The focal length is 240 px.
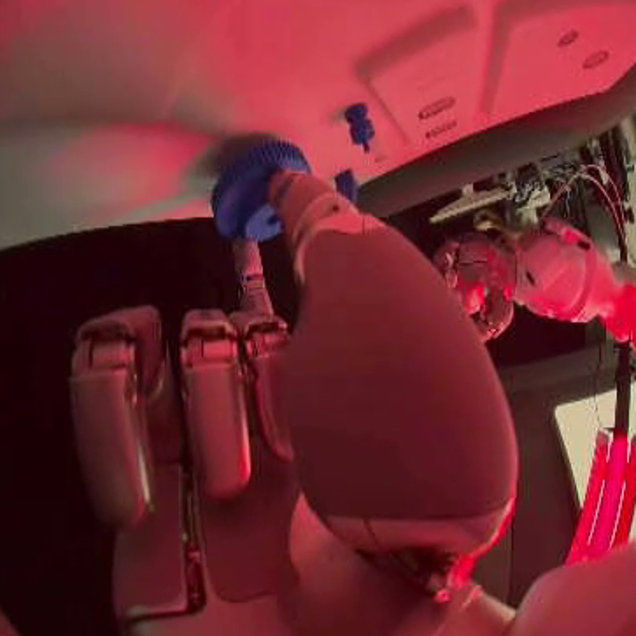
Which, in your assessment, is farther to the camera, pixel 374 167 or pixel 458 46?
pixel 374 167

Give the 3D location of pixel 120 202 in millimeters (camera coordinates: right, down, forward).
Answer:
(-118, -52, 104)

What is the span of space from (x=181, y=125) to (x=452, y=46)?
11.8cm

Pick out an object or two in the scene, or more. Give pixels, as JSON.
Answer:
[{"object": "gear", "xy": [256, 188]}]

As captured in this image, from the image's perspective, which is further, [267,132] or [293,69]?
[267,132]

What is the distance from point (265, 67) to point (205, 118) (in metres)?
0.032

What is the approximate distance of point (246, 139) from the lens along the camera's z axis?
0.104 metres

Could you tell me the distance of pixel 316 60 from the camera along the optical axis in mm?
66

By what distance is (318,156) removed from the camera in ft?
0.505

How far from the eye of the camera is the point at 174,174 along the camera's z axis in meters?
0.106

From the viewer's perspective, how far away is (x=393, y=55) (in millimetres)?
68

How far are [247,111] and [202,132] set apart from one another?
0.073 ft

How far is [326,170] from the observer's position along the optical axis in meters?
0.185

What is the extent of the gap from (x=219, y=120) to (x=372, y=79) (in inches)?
2.66

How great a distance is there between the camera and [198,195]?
0.465 feet

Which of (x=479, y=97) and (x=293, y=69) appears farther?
(x=479, y=97)

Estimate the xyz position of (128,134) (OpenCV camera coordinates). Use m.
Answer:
(-0.074, -0.055, 0.062)

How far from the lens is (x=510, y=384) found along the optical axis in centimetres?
233.8
